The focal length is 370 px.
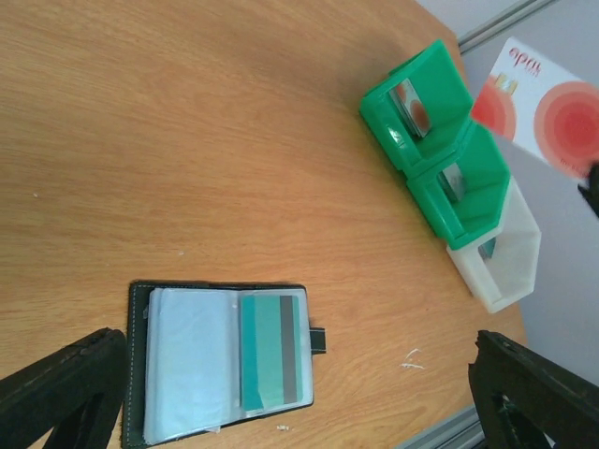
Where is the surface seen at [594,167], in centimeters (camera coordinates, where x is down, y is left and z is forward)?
(-2.8, -15.6, 19.0)

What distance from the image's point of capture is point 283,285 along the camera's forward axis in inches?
13.00

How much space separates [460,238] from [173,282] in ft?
1.25

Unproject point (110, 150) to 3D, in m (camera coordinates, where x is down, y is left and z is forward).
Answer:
(-0.051, 0.133, 0.261)

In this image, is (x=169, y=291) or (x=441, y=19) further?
(x=441, y=19)

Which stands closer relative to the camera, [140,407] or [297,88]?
[140,407]

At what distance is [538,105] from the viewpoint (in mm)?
193

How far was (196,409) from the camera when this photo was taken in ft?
0.80

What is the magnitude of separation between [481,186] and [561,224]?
0.22 m

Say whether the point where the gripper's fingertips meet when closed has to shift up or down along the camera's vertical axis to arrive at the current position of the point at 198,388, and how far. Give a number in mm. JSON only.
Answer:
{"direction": "down", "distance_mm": 80}

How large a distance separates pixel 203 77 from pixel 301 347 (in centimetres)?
25.4

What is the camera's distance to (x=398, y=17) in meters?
0.63

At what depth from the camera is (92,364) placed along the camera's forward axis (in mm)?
79

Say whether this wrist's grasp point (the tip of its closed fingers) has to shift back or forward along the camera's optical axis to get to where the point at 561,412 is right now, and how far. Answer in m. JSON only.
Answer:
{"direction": "back", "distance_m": 0.033}

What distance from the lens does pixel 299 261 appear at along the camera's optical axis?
351mm

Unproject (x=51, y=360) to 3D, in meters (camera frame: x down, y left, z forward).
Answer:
(0.029, 0.050, 0.075)

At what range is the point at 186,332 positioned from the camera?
253 millimetres

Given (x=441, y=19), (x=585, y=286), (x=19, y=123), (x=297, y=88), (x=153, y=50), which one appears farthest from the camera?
(x=441, y=19)

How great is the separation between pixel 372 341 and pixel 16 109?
0.36 meters

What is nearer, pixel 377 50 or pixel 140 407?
pixel 140 407

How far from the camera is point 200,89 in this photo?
0.32 metres

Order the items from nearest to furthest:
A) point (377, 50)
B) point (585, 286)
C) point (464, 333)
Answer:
point (464, 333), point (377, 50), point (585, 286)

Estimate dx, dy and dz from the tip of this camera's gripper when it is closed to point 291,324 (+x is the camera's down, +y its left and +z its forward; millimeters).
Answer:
(52, 5, 213)

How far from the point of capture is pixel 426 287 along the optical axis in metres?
0.48

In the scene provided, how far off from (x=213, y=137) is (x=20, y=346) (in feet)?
0.67

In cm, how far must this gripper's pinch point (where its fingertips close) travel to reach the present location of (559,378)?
5.6

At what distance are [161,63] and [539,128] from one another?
280mm
